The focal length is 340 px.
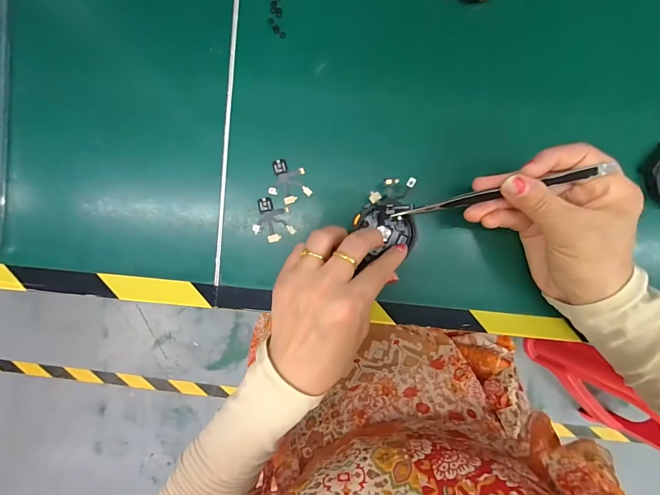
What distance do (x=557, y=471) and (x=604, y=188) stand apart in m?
0.176

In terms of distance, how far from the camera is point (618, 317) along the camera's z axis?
22.1 centimetres

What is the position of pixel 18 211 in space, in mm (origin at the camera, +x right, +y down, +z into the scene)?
(-271, -31, 287)

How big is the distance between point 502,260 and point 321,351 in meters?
0.164

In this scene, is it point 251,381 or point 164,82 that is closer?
point 251,381

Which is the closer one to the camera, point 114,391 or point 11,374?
point 114,391

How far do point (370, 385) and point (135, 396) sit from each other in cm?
104.2

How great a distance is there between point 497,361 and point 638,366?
20.3cm

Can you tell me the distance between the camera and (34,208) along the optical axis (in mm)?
307

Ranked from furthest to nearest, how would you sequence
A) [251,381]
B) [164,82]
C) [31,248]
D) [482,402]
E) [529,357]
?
[529,357], [164,82], [482,402], [31,248], [251,381]

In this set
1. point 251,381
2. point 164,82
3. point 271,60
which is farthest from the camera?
point 164,82

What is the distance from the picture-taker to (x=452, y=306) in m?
0.278

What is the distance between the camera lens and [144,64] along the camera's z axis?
47.1 centimetres

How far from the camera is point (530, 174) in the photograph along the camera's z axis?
0.709ft

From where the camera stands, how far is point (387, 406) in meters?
0.341

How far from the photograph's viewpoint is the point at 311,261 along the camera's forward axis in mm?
229

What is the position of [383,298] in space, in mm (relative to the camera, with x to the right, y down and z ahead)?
(44, 42, 275)

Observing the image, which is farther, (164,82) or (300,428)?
(164,82)

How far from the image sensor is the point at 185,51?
514 millimetres

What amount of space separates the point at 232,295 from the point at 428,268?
164 millimetres

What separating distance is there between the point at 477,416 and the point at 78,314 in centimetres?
124.1

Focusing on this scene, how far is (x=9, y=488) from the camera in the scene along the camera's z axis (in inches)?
43.23

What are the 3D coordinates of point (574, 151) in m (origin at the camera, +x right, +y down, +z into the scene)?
(0.151, -0.059, 0.214)
